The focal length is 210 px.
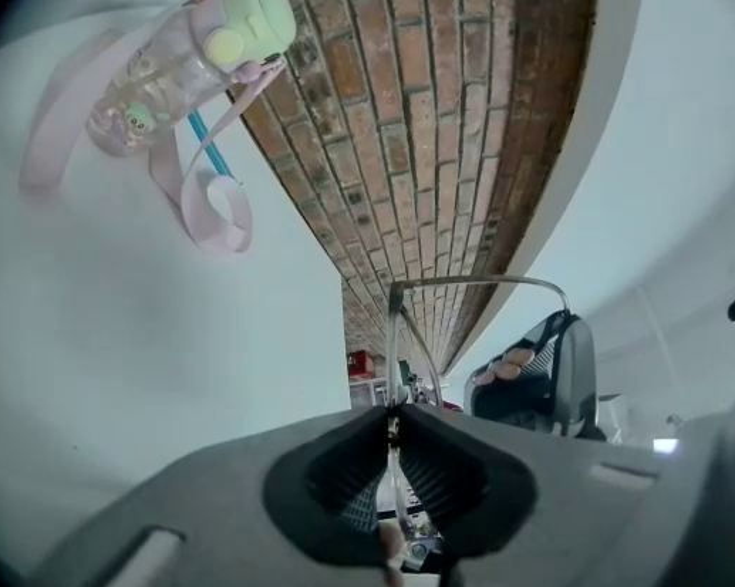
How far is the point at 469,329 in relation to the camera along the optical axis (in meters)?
1.702

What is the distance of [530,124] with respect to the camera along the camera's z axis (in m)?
0.348

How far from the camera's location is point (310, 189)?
1.586 ft

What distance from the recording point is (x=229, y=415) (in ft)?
0.717

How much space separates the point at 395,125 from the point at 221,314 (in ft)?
1.484

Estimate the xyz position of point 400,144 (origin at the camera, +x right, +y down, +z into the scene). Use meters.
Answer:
(0.062, -0.324, 0.411)

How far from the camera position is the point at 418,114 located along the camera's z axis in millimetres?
354

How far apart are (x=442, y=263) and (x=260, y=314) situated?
0.719 metres

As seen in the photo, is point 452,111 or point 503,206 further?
point 503,206

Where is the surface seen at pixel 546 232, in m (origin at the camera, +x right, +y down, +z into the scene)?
(0.549, -0.201, 0.522)

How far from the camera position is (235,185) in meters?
0.259

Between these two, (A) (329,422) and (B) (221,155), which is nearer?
(A) (329,422)

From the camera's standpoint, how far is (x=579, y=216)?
0.415m

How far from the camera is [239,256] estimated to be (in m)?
0.303

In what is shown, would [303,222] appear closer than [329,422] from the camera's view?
No

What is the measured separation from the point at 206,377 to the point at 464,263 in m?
0.914

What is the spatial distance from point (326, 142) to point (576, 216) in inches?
26.20
